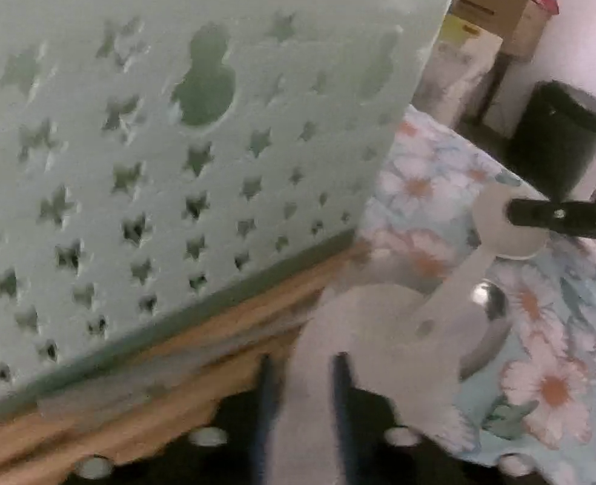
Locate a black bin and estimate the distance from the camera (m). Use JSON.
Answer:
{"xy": [558, 136], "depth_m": 1.135}

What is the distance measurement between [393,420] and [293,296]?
8.2cm

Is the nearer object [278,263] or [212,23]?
[212,23]

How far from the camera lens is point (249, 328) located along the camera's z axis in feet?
0.469

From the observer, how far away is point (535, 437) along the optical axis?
0.124 meters

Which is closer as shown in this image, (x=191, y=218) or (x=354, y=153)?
(x=191, y=218)

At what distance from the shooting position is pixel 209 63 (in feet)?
0.267

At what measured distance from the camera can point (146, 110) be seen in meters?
0.079

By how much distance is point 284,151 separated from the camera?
0.121 m

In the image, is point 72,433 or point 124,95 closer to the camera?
point 124,95

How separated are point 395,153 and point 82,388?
239 millimetres

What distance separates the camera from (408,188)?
0.236 metres

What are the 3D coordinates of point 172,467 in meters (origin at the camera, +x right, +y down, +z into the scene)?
(-0.026, 0.046, 0.064)

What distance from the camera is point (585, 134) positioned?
1.061 metres

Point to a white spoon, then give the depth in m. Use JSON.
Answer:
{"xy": [504, 233], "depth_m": 0.224}

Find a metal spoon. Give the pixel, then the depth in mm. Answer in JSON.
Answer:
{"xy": [489, 307], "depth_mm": 171}

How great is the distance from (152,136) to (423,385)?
12.9 cm

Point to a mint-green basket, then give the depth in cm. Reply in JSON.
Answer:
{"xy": [128, 136], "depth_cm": 8.0}

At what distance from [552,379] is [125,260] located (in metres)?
0.196

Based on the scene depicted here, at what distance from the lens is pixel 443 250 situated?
0.201 m

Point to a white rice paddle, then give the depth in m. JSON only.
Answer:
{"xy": [394, 343], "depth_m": 0.146}

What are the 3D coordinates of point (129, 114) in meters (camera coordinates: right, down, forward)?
(-0.038, -0.030, 0.076)
